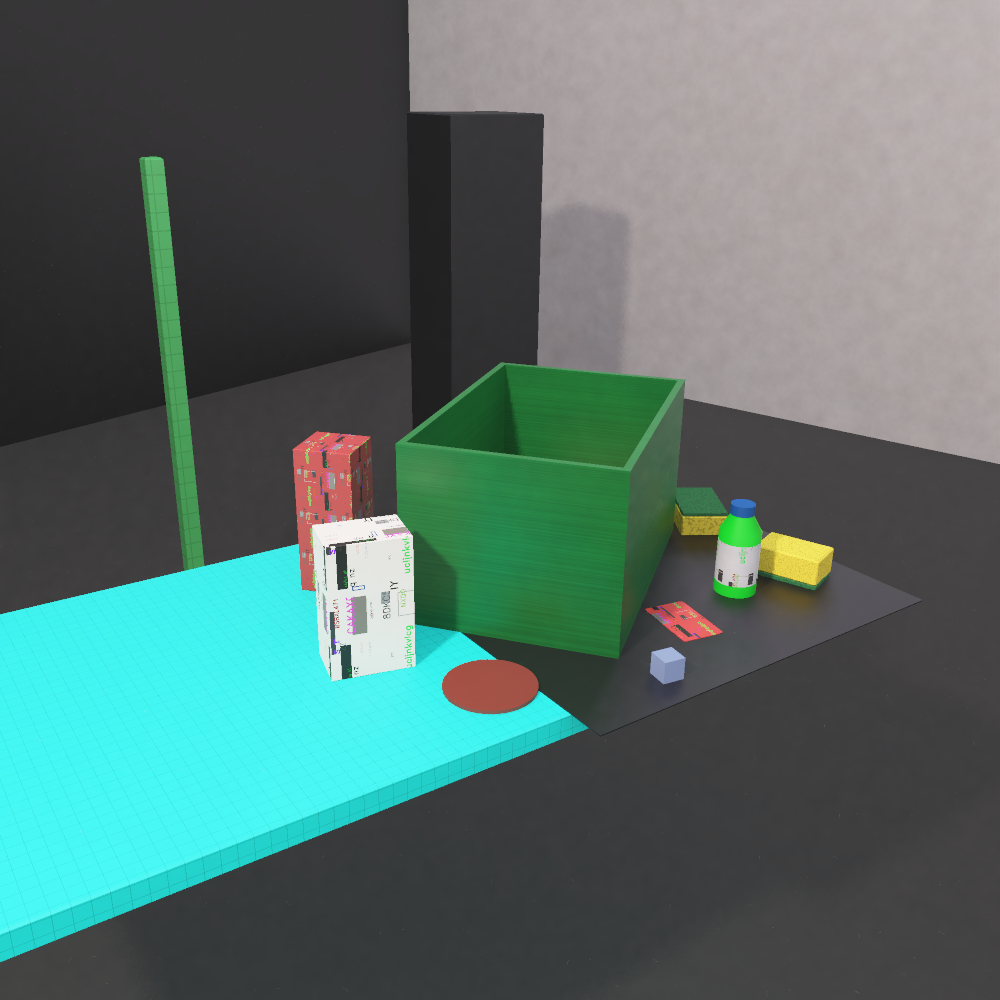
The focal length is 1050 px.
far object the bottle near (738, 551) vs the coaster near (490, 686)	The bottle
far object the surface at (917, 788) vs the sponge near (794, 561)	The surface at (917, 788)
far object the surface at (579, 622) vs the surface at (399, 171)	The surface at (399, 171)
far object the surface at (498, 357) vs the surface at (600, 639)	The surface at (498, 357)
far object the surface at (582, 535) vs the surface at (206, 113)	The surface at (206, 113)
